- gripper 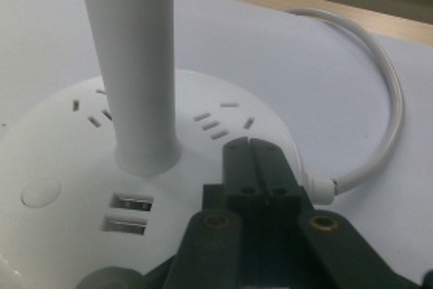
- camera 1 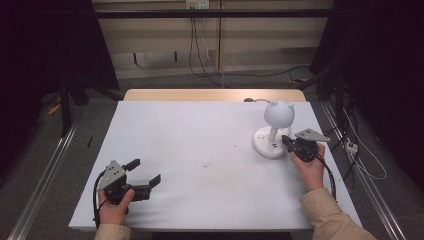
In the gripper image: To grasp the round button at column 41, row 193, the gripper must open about 12 mm.
